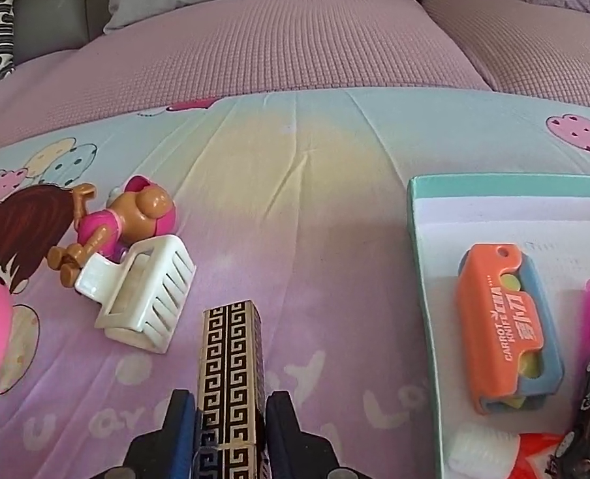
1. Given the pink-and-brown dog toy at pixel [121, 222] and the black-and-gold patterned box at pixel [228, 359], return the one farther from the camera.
The pink-and-brown dog toy is further.
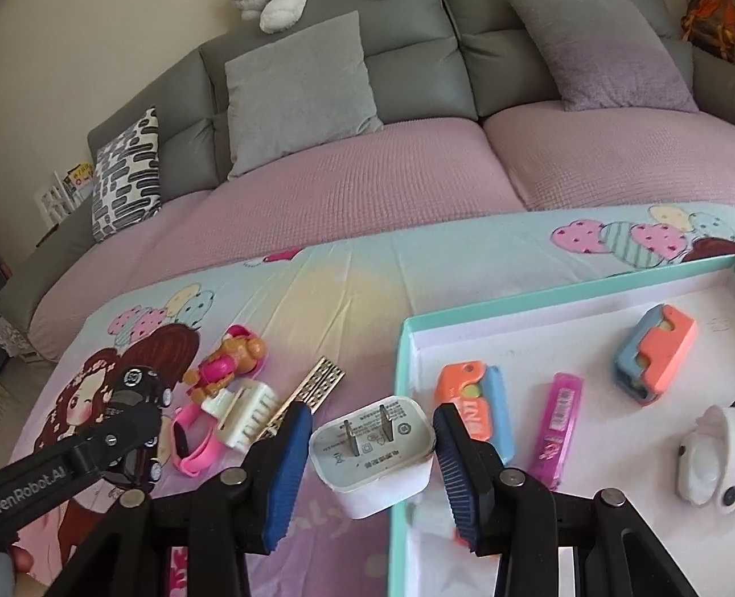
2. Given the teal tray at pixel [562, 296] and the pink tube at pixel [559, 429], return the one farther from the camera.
The teal tray is further.
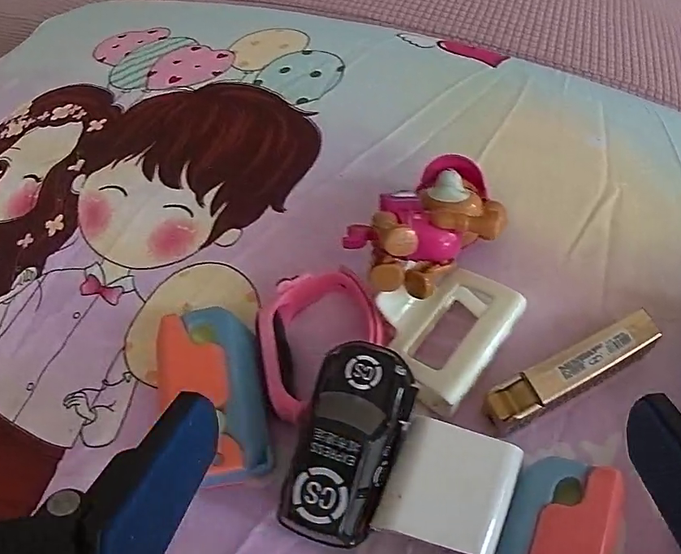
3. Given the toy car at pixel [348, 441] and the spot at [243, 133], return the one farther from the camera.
The spot at [243, 133] is further.
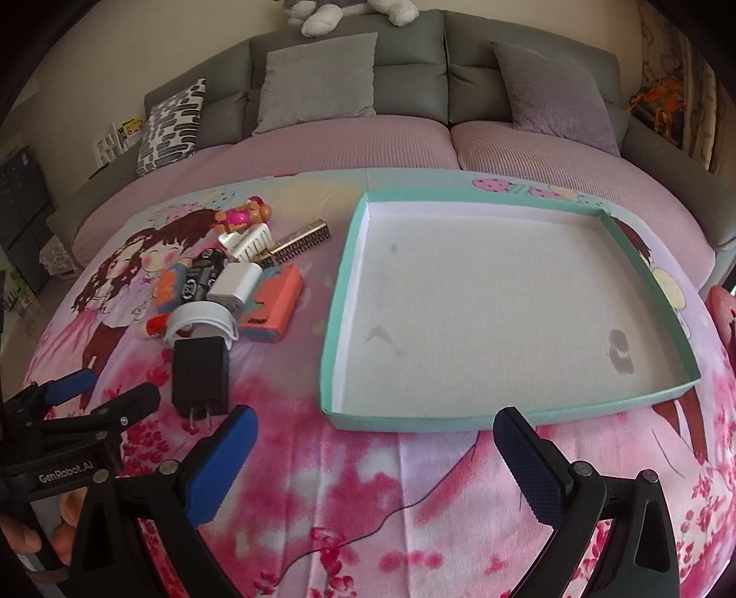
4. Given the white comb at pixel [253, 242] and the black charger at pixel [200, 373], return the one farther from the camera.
The white comb is further.
